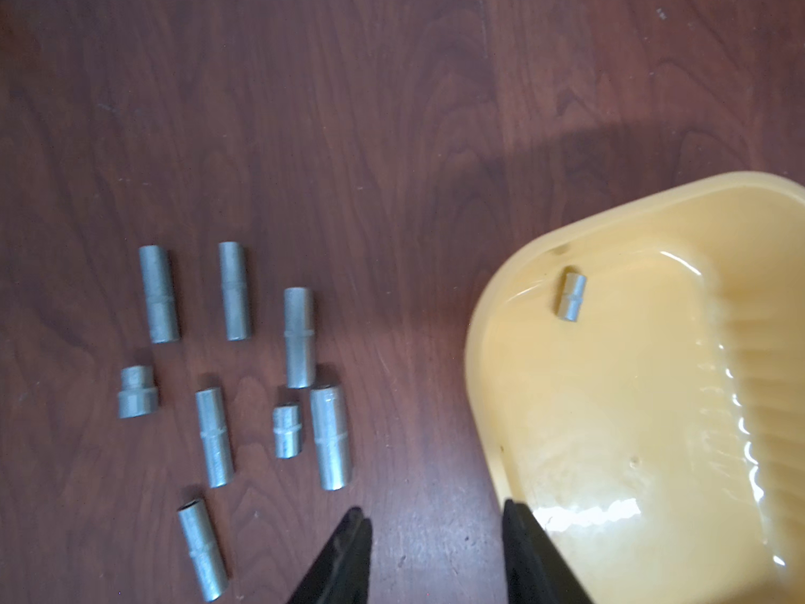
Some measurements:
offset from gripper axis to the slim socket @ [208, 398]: Left by 12.1 centimeters and down by 3.5 centimeters.
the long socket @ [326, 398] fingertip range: 10.7 centimeters.
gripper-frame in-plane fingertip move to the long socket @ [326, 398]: Left by 6.0 centimeters and down by 3.4 centimeters.
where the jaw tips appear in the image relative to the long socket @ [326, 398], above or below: Below.
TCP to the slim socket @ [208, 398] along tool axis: 8.3 centimeters.
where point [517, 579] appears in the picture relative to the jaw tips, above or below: Below.
